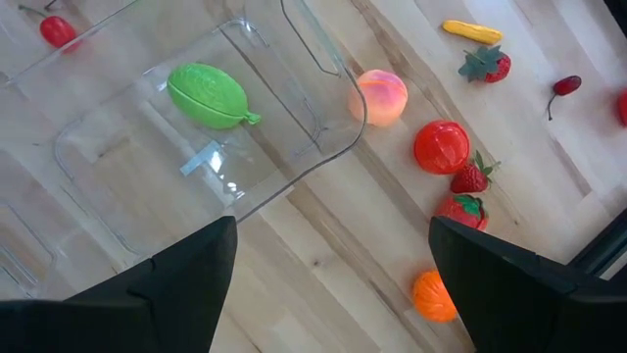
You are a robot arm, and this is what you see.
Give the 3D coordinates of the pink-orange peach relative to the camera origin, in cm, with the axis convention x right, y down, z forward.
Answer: (6.6, -7.7, 28.8)
